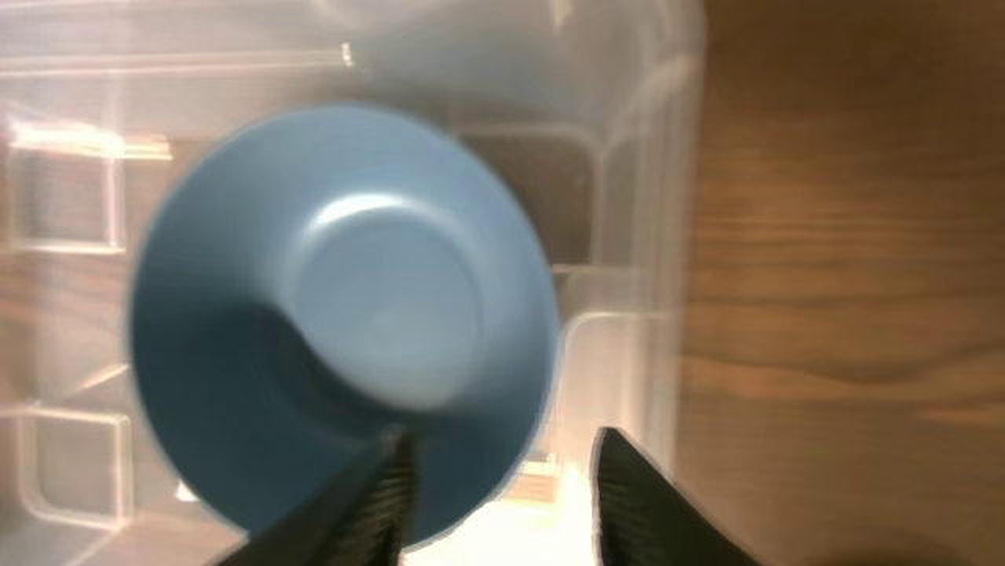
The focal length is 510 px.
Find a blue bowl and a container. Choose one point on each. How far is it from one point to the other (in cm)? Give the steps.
Blue bowl: at (343, 321), depth: about 27.6 cm
Container: at (556, 80), depth: about 25.5 cm
Gap in the image plane: about 16.7 cm
Depth gap = 27.6 - 25.5 = 2.1 cm
Straight-line distance = sqrt(gap in the image plane^2 + depth gap^2) = sqrt(16.7^2 + 2.1^2) = 16.8 cm
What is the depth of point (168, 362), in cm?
21.2
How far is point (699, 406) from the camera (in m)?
0.253
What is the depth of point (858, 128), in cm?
23.4
